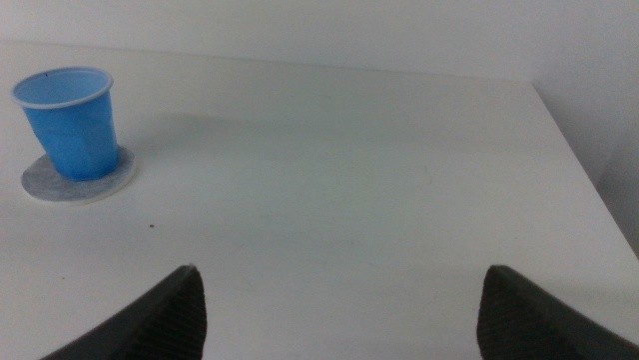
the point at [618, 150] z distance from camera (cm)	63
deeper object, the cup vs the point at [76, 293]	cup
